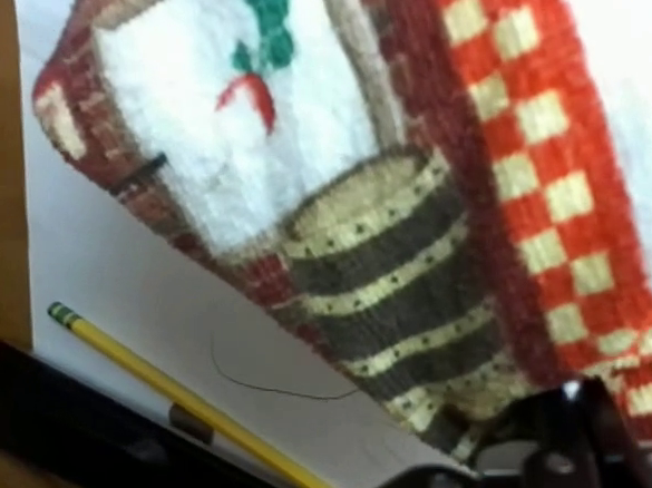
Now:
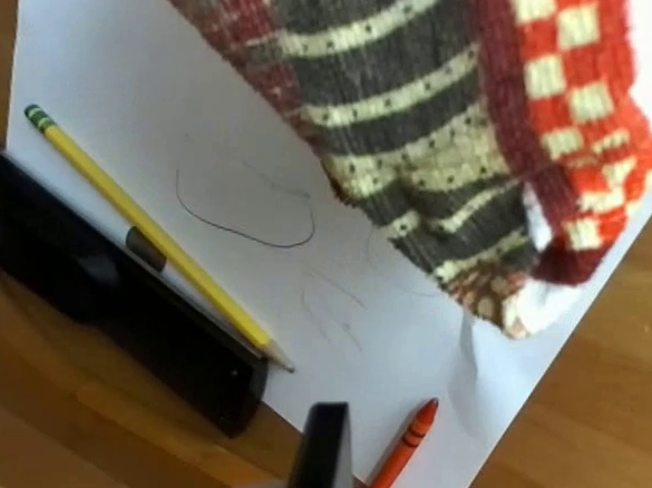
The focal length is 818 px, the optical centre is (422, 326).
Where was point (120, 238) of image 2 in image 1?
[164, 417]
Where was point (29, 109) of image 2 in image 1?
[52, 308]
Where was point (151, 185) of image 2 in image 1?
[185, 360]
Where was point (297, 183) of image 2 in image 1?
hidden
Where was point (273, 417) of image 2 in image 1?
out of view
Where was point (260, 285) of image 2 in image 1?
[315, 441]
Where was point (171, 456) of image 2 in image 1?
out of view
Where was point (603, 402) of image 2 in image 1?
out of view
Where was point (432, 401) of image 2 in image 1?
out of view
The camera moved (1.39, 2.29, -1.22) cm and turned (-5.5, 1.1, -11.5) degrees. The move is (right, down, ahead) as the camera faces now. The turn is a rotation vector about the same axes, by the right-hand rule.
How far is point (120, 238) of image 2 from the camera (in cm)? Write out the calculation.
Match in image 1: (164, 417)
Lens distortion: small
Corrected for the turn = (164, 417) rotated by (5.5, -1.1, 11.5) degrees = (142, 284)
Parallax in y = 284 - 238 = 46 px
Pixels from centre = 284 - 326 = -42 px
Depth = (focal length * move down - pixels from centre * move ahead) / parallax = (818 * 2.29 - (-42) * (-1.22)) / 46 = (1873.22 - 51.24) / 46 = 1821.98 / 46 = 39.6 cm
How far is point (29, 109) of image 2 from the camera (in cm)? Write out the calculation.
Match in image 1: (52, 308)
Lens distortion: small
Corrected for the turn = (52, 308) rotated by (5.5, -1.1, 11.5) degrees = (48, 152)
Parallax in y = 152 - 109 = 43 px
Pixels from centre = 152 - 326 = -174 px
Depth = (focal length * move down - pixels from centre * move ahead) / parallax = (818 * 2.29 - (-174) * (-1.22)) / 43 = (1873.22 - 212.28) / 43 = 1660.94 / 43 = 38.6 cm
